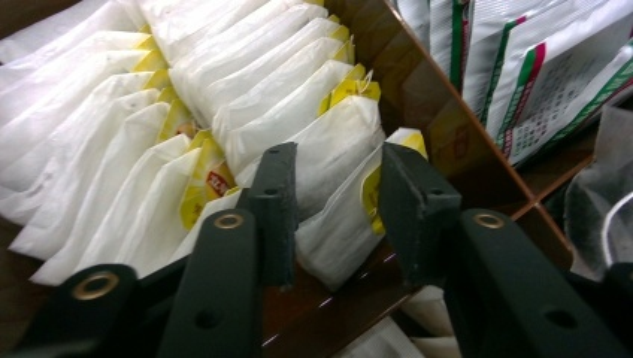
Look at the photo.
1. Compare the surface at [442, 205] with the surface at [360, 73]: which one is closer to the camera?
surface at [442, 205]
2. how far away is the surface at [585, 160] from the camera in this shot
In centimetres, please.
9.1
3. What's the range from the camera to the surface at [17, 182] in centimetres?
8.8
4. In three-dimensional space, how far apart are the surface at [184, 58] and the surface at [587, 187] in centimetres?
11.9
